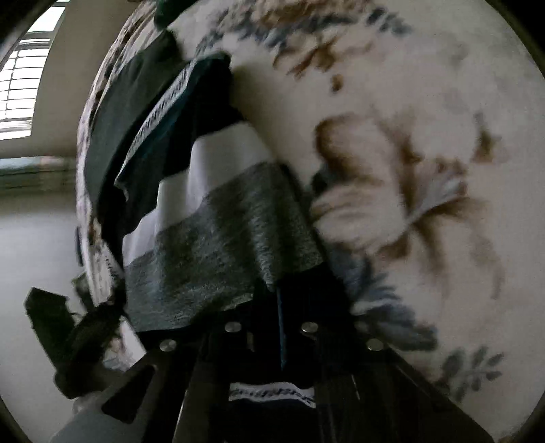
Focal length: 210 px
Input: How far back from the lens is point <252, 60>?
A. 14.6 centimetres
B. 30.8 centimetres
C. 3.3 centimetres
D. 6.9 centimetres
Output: A
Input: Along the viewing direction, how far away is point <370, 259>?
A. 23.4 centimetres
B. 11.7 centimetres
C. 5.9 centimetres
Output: B
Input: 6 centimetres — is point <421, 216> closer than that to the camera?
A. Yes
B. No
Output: B
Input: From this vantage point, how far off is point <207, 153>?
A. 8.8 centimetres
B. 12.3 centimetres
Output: B
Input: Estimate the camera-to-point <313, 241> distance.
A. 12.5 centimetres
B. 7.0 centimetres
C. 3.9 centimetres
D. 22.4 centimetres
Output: A
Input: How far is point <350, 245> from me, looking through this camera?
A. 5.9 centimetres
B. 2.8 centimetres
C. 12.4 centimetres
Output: C
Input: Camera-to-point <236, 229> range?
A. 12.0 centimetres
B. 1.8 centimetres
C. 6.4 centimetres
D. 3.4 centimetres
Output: A
